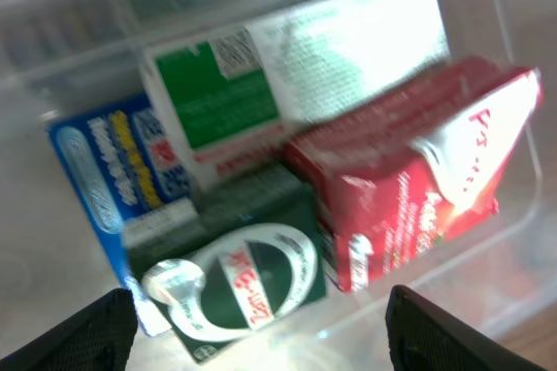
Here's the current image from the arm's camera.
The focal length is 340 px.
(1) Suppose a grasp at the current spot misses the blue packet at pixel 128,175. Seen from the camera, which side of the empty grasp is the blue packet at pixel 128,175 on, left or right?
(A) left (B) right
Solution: A
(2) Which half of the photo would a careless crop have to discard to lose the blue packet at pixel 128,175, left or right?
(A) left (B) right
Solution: A
